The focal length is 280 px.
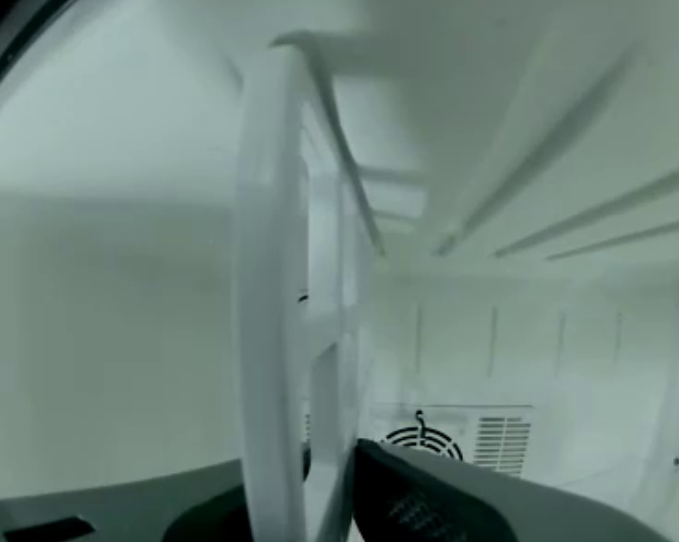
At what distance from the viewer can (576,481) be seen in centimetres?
16.6

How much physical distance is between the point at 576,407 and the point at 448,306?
148mm

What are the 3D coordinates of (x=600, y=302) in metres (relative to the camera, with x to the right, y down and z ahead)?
(0.217, 0.021, 0.181)

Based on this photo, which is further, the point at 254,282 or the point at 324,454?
the point at 324,454

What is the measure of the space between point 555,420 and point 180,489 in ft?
0.87

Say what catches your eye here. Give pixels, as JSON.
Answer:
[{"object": "shelf", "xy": [285, 348]}]

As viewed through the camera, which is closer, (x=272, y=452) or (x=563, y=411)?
(x=272, y=452)

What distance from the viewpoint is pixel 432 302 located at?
208 millimetres

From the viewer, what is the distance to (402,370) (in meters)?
0.21

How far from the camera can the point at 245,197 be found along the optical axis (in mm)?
46

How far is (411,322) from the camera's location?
0.21m

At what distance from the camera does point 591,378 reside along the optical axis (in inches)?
6.94

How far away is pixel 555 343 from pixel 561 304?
0.03 m

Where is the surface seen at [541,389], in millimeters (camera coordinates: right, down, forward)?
(165, 93, 185)

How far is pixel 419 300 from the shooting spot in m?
0.21

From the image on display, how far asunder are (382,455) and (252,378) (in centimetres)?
6.9

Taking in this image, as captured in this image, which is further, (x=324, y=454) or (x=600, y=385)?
(x=600, y=385)

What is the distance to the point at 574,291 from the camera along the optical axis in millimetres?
187
